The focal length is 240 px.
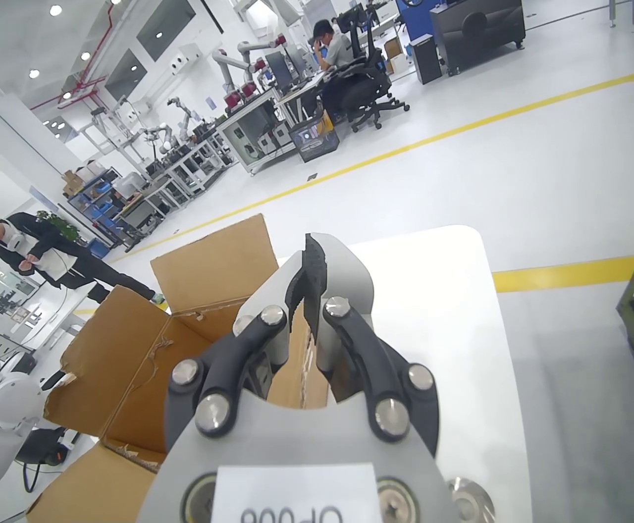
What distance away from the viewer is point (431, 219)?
1.335 metres

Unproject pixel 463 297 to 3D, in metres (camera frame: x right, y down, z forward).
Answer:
(0.245, 0.074, 0.366)

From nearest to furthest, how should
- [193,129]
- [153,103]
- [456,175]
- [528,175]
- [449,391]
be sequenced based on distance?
[449,391] → [528,175] → [456,175] → [193,129] → [153,103]

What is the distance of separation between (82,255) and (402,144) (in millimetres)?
2887

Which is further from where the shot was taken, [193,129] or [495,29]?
[193,129]

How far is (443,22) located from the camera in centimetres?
233.4

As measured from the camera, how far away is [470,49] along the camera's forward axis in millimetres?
2413

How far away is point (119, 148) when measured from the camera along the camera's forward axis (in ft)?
14.735

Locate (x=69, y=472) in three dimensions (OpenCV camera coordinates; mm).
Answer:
(-330, 307, 279)

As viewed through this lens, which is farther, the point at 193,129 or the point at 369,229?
the point at 193,129

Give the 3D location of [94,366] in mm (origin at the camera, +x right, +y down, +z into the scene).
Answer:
(-343, 185, 360)

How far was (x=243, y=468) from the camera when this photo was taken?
0.153 feet

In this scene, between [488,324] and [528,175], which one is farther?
[528,175]

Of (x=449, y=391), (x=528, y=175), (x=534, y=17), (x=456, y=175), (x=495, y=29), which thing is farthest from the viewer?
(x=534, y=17)

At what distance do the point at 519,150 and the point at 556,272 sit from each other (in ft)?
3.025

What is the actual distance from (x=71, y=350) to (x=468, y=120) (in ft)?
8.319

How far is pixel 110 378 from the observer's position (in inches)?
14.57

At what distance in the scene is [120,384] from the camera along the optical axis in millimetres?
378

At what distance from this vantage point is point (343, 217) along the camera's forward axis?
5.868ft

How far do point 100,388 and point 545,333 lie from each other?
46.23 inches

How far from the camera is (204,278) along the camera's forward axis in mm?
404

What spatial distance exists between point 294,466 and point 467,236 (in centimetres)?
49.5

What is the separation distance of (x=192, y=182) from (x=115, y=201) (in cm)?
144.7
